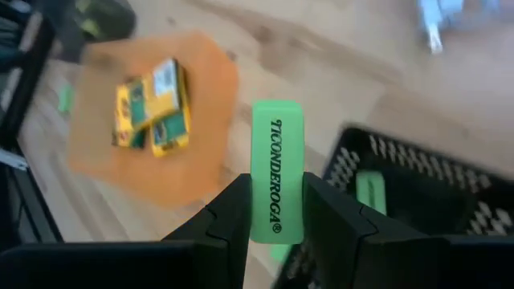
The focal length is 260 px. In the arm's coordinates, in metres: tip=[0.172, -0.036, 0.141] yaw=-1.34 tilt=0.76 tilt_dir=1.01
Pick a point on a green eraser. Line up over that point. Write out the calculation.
Green eraser: pixel (277, 169)
Where the gripper would land: (281, 187)
Offset right in the picture ≈ 0.003 m
Offset up in the picture ≈ 0.008 m
Picture right, in the arm's axes = (cos(yaw), sin(yaw)) = (cos(-1.34), sin(-1.34)) = (0.229, -0.973)
Picture up, in the arm's axes = (-sin(yaw), cos(yaw)) = (0.973, 0.229)
Move = offset right × picture right + offset up × picture up = 0.003 × (0.229, -0.973) + 0.008 × (0.973, 0.229) = (0.008, -0.001) m
Goal = tip + move = (0.172, -0.036) + (0.008, -0.001) = (0.180, -0.037) m
Length of the move = √(0.008² + (-0.001)²) = 0.008 m
Lined up before moving (within 0.02 m)? 0.008 < 0.02, so yes
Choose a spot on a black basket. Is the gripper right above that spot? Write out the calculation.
Black basket: pixel (418, 185)
Where the gripper would land: (281, 187)
Offset right in the picture ≈ 0.043 m
Offset up in the picture ≈ 0.001 m
Picture right, in the arm's axes = (cos(yaw), sin(yaw)) = (cos(-1.34), sin(-1.34)) = (0.229, -0.973)
Picture up, in the arm's axes = (-sin(yaw), cos(yaw)) = (0.973, 0.229)
Move = offset right × picture right + offset up × picture up = 0.043 × (0.229, -0.973) + 0.001 × (0.973, 0.229) = (0.011, -0.042) m
Goal = tip + move = (0.172, -0.036) + (0.011, -0.042) = (0.183, -0.078) m
Length of the move = √(0.011² + (-0.042)²) = 0.043 m
Lined up (within 0.02 m)? 0.043 ≥ 0.02, so no
